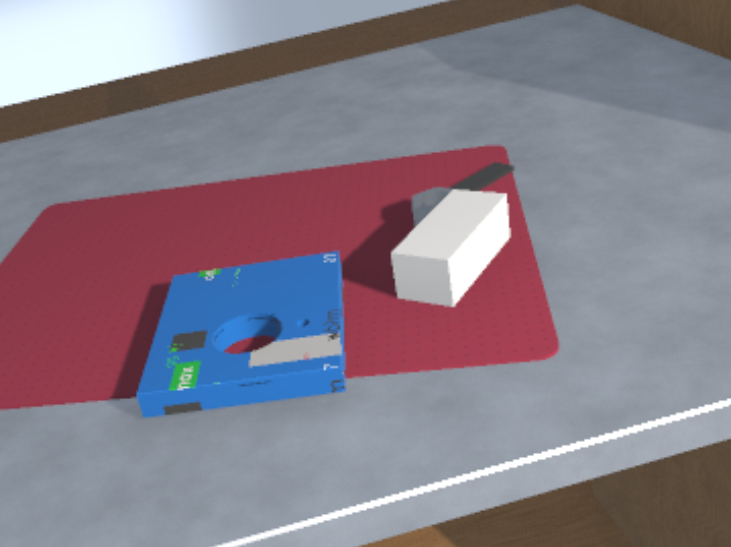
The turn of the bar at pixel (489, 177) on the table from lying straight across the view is 43°.
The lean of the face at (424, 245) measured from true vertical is 90°.
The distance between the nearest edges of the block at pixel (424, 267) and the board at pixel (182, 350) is 0.04 meters.
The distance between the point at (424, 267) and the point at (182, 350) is 0.17 meters.
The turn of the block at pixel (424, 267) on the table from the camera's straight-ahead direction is 34°.
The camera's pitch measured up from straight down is 61°.
